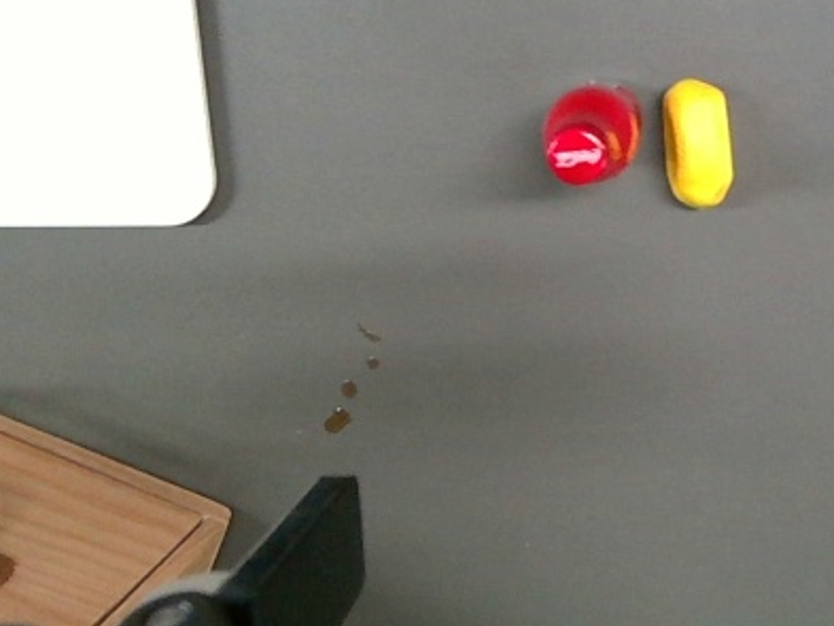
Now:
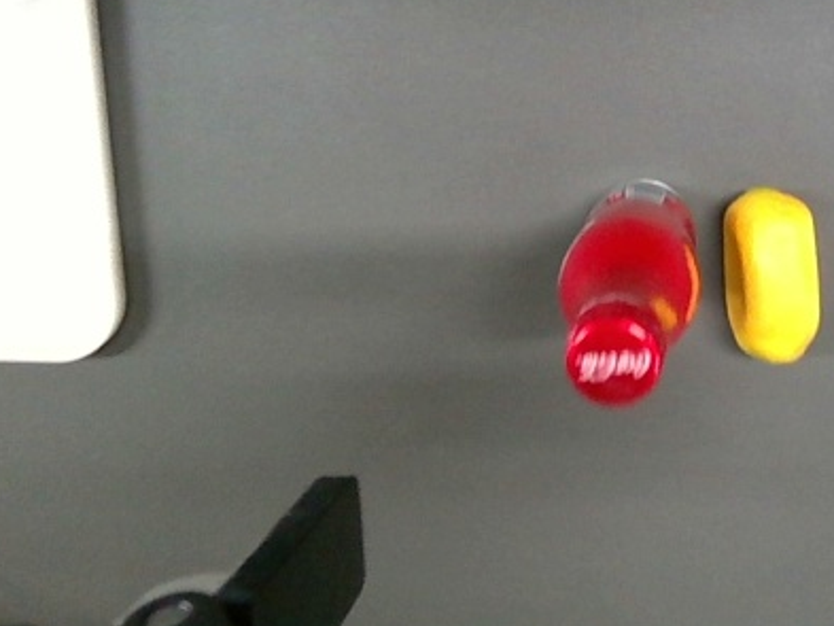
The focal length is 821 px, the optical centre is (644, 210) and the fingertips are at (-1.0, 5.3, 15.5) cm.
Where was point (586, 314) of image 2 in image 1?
[560, 129]
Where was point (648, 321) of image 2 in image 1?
[600, 136]
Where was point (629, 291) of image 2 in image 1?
[588, 117]
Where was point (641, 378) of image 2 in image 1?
[595, 165]
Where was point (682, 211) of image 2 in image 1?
[630, 95]
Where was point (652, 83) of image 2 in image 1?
[607, 5]
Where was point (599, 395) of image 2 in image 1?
[569, 178]
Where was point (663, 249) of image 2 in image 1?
[613, 107]
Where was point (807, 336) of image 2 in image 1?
[722, 186]
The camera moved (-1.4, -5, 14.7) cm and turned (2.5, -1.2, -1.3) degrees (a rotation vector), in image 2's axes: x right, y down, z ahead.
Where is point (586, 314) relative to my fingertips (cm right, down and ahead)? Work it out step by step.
Same point in image 1: (560, 129)
Lens distortion: small
Without the rotation = (560, 129) rotated by (-2.5, 1.2, 1.3) degrees = (579, 163)
Shift in y = 163 − 314 = -151 px
Pixels from centre = 163 − 210 = -47 px
Depth = (focal length × move down − pixels from centre × move ahead) / shift = (821 × (-5) − (-47) × 14.7) / (-151) = (-4105 − (-690.9)) / (-151) = -3414.1 / (-151) = 22.6 cm
Right of the camera = (x − centre x) × depth / focal length = (586 − 644) × 22.6 / 821 = -1.6 cm
Down from the camera = (y − centre y) × depth / focal length = (314 − 210) × 22.6 / 821 = 2.9 cm
From the fingertips = (right, down, depth) − fingertips = (-1.6, 2.9, 22.6) − (-1.0, 5.3, 15.5) = (-0.6, -2.4, 7.1) cm
Would the fingertips close on that exact spot? no
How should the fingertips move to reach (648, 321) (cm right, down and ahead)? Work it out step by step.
Same point in image 1: (600, 136)
Lens distortion: small
Without the rotation = (600, 136) rotated by (-2.5, 1.2, 1.3) degrees = (619, 171)
Shift in y = 171 − 321 = -150 px
Pixels from centre = 171 − 210 = -39 px
Depth = (focal length × move down − pixels from centre × move ahead) / shift = (821 × (-5) − (-39) × 14.7) / (-150) = (-4105 − (-573.3)) / (-150) = -3531.7 / (-150) = 23.5 cm
Right of the camera = (x − centre x) × depth / focal length = (648 − 644) × 23.5 / 821 = 0.1 cm
Down from the camera = (y − centre y) × depth / focal length = (321 − 210) × 23.5 / 821 = 3.2 cm
From the fingertips = (right, down, depth) − fingertips = (0.1, 3.2, 23.5) − (-1.0, 5.3, 15.5) = (1.1, -2.1, 8.0) cm
Would the fingertips close on that exact spot? no
